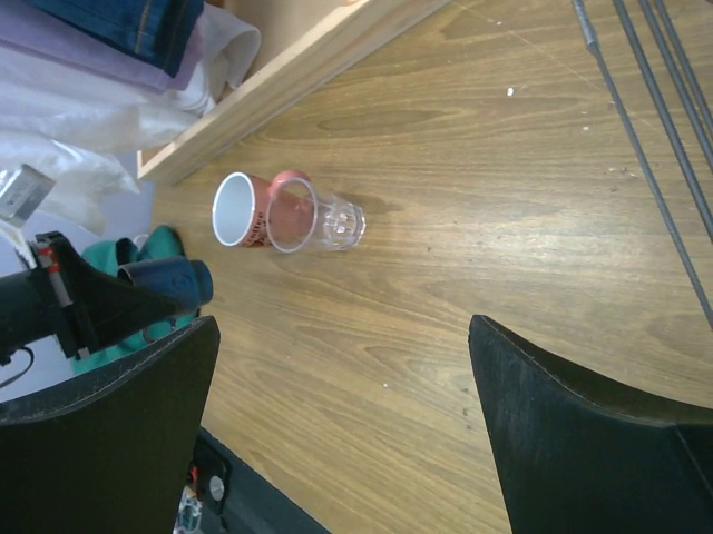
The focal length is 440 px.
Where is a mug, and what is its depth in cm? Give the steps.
Position in the image: (243, 195)
Edge pixels: (258, 178), (262, 243)
Span in the image = √((262 − 258)² + (243 − 178)²) = 65 px
Physical span ≈ 5.9 cm
Depth = focal length × physical span ÷ span in the image = 440 × 5.9 ÷ 65 = 39.9 cm
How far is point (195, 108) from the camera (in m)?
0.565
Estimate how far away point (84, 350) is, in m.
0.348
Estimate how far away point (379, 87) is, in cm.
40.7
